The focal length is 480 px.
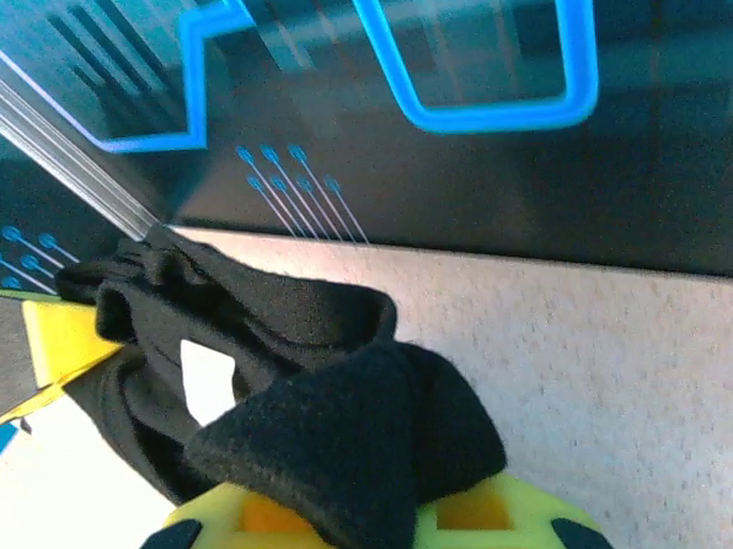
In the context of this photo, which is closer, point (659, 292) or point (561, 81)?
point (561, 81)

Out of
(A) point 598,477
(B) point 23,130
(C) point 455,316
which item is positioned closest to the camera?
(A) point 598,477

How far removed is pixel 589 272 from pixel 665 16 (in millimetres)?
206

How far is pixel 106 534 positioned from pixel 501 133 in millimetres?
491

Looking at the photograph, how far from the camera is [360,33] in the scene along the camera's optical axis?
0.31m

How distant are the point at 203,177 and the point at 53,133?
0.787 feet

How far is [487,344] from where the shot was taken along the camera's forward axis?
1.281 ft

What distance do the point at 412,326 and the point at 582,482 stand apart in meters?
0.18

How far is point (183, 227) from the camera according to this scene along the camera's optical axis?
0.73 m

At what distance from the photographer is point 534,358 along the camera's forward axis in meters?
0.37

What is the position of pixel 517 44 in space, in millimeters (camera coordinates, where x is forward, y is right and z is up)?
(270, 84, 128)

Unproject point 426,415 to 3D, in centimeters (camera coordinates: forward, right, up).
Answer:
(7.3, 0.9, -2.2)

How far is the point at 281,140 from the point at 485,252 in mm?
213

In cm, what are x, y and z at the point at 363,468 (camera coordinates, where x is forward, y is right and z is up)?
(6.0, 0.0, -2.4)

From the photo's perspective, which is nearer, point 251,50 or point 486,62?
point 486,62

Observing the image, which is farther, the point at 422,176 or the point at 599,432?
the point at 422,176

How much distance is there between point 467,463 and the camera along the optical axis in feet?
0.23

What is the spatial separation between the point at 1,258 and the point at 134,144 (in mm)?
250

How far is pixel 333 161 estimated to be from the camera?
43.4 centimetres

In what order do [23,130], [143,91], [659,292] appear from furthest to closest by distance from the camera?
[23,130] → [143,91] → [659,292]

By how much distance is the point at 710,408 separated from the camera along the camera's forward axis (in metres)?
0.30

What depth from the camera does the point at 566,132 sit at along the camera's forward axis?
30.2 cm

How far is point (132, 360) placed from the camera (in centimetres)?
20.3
